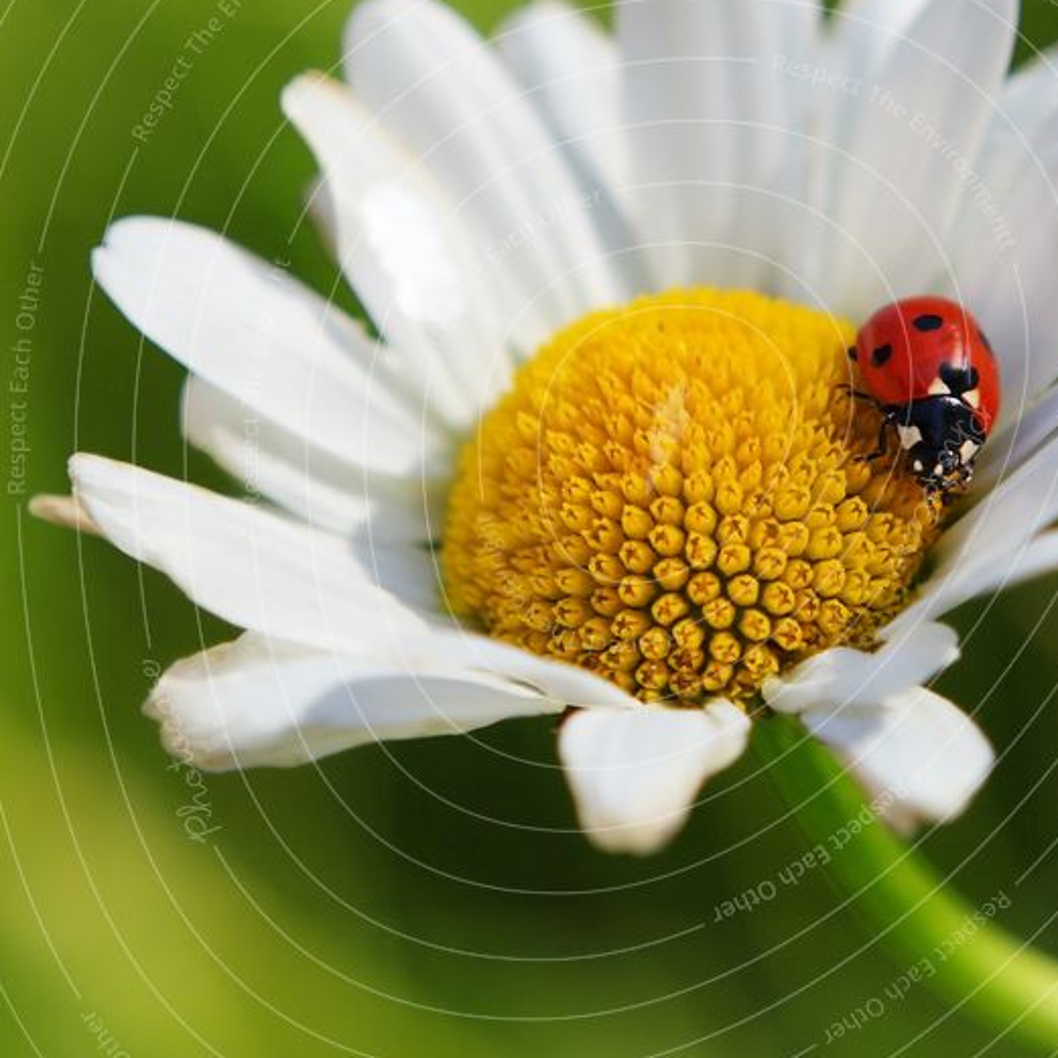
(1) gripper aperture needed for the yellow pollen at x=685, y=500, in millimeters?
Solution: roughly 17 millimeters
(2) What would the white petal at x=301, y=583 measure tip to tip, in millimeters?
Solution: roughly 21 millimeters
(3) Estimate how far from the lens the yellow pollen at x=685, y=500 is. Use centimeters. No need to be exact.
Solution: roughly 8 centimeters
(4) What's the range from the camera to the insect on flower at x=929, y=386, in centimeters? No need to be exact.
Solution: roughly 8 centimeters
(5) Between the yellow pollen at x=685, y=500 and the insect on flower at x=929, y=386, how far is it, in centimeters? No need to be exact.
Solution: roughly 1 centimeter
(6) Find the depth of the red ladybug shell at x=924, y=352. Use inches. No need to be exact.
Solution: roughly 3 inches
